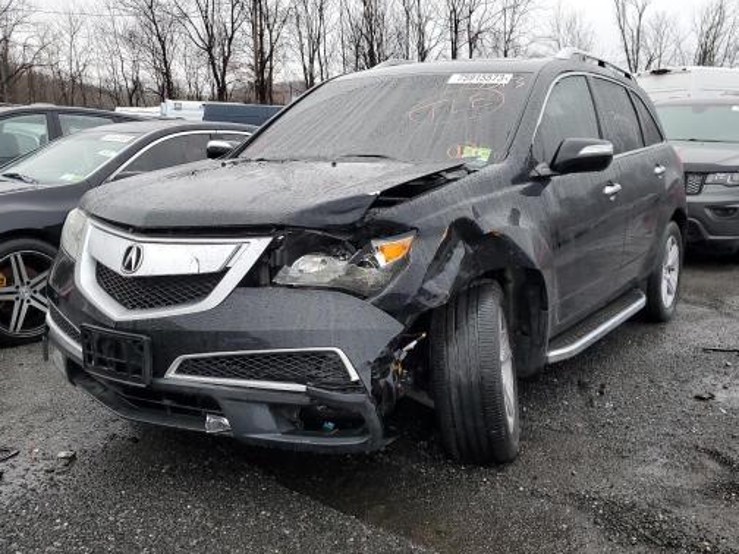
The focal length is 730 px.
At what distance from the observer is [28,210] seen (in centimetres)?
475

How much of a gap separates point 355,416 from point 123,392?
0.88 meters

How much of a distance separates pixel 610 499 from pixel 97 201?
2375 mm

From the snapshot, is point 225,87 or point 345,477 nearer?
point 345,477

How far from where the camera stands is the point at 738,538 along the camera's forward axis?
97.4 inches

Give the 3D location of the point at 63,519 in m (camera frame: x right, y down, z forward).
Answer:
(-1.09, 0.86, 2.61)

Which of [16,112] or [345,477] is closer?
[345,477]

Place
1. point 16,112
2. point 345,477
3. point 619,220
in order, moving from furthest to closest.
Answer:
point 16,112 > point 619,220 > point 345,477

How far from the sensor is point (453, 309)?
9.05 ft

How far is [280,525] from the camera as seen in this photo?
8.41ft

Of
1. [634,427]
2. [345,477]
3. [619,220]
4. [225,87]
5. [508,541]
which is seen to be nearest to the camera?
[508,541]

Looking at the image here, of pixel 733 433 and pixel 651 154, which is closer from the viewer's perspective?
pixel 733 433

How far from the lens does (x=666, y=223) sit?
504cm

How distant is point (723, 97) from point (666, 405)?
647 cm

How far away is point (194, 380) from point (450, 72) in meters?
2.28

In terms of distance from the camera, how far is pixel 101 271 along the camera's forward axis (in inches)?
111

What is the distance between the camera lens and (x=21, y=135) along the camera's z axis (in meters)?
6.91

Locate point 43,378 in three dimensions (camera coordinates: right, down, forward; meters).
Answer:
(-1.82, 0.57, 4.12)

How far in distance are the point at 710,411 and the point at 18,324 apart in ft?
13.5

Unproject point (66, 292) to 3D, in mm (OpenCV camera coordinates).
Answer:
(-1207, 62, 2951)

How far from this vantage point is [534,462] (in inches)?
120

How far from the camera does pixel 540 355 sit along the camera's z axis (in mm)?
3282

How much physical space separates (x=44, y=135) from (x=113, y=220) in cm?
482
